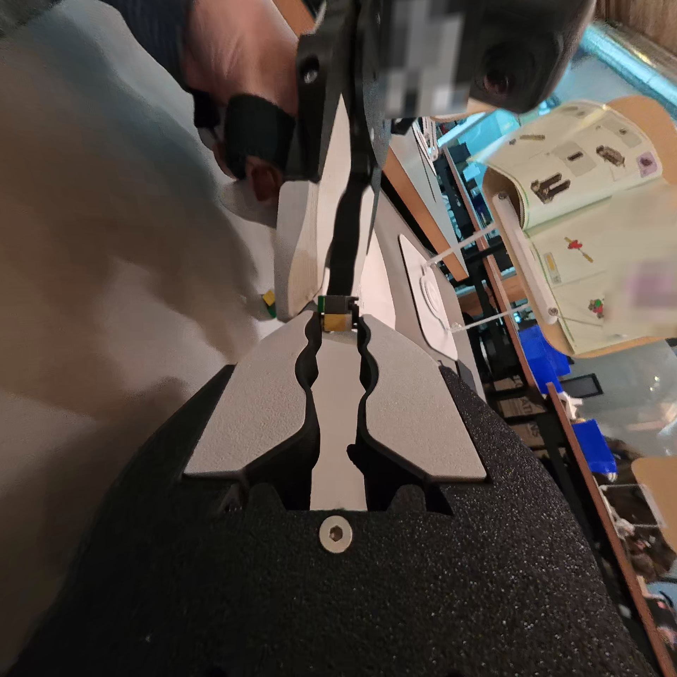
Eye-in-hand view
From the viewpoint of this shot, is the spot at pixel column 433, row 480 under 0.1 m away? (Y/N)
Y

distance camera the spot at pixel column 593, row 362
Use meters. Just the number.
3.155

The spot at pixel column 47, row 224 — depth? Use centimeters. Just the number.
11.5

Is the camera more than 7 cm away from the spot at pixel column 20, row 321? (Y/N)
Y

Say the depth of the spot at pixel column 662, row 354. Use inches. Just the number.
111.6

